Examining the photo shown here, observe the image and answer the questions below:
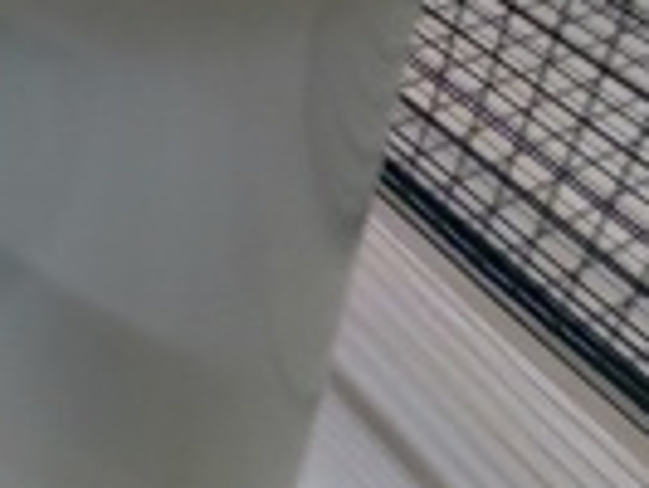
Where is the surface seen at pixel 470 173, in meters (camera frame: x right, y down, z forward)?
(0.038, -0.020, 0.298)

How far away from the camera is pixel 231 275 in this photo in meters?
0.134

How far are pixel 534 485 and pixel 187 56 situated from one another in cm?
15.1

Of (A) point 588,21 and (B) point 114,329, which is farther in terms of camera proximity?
(A) point 588,21

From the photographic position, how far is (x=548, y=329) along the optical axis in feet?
0.842

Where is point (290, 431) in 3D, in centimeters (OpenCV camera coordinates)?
(-0.6, 3.1, 17.6)

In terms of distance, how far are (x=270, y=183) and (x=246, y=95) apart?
0.051ft

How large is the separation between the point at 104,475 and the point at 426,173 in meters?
0.161

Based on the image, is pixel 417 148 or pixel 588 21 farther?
pixel 588 21

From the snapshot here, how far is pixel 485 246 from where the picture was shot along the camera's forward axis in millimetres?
270

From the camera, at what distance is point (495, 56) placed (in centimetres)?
33.7

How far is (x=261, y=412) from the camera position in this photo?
0.527 ft

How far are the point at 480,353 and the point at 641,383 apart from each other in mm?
34

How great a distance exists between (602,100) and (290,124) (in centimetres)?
22.7

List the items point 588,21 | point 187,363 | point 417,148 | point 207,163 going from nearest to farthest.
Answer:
point 207,163, point 187,363, point 417,148, point 588,21

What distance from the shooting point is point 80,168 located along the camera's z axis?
0.372ft

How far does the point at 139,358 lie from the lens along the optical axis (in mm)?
138

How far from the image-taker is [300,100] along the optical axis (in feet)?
0.392

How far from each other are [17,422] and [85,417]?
0.010 metres

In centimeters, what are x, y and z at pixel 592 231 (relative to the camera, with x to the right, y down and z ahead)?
(6.7, -0.3, 28.7)

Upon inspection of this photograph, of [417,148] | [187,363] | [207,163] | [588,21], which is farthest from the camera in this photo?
[588,21]

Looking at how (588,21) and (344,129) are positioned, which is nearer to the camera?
(344,129)

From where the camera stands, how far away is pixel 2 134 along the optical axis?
109 millimetres
